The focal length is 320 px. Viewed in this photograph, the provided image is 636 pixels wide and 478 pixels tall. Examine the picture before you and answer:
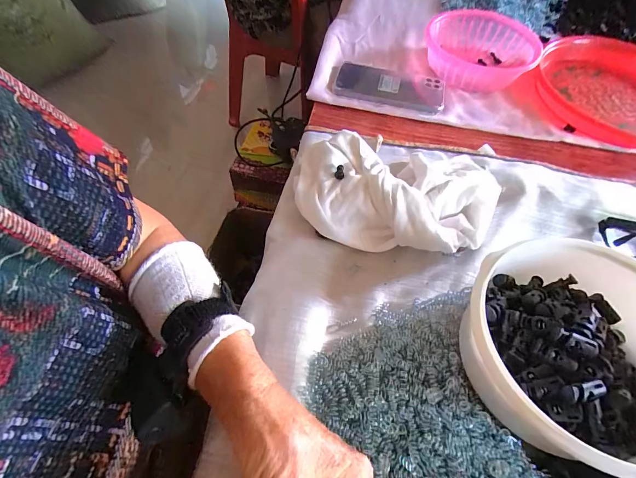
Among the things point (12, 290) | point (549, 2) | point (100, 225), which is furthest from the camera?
point (549, 2)

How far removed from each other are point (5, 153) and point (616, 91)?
78.2 cm

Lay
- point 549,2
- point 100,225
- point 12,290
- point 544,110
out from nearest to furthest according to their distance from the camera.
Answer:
point 12,290 < point 100,225 < point 544,110 < point 549,2

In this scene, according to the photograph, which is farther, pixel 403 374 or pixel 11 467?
pixel 403 374

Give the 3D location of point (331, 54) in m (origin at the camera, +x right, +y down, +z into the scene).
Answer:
(0.026, -0.348, 0.611)

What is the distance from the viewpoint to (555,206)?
0.37 meters

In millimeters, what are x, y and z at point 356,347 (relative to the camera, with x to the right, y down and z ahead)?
(34, 98, 292)

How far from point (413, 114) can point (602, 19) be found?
51.3 cm

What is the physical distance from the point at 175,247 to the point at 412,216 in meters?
0.21

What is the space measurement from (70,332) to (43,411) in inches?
2.00

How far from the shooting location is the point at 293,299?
31.8cm

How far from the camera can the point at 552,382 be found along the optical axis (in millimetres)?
222

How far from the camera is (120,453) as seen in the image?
0.824 feet

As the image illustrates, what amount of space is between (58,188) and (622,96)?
2.529 ft

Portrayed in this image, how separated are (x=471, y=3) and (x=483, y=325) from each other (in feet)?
2.58

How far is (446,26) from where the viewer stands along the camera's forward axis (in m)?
0.65

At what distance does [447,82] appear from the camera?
1.775 ft

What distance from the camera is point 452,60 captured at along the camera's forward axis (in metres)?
0.51

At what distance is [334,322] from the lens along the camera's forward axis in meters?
0.31

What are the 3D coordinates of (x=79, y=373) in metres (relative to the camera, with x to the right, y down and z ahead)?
(-0.162, 0.091, 0.220)

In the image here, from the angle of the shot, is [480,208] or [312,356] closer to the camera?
[312,356]

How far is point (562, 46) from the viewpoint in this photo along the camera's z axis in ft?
1.92

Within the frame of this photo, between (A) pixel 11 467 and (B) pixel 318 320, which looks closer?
(A) pixel 11 467
